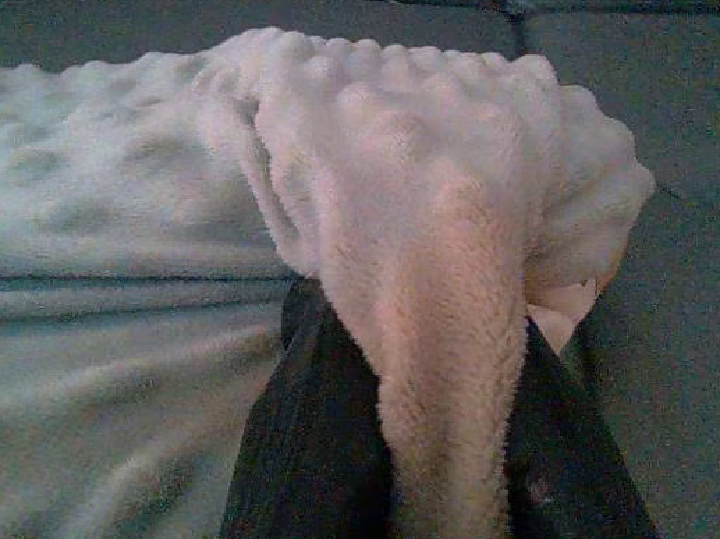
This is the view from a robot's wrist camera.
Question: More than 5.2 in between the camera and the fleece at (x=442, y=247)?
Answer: no

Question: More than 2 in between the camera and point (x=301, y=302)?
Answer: yes

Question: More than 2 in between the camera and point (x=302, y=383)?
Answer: yes

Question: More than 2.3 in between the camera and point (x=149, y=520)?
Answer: yes

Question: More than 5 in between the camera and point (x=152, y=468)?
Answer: no

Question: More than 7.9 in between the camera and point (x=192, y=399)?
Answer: no

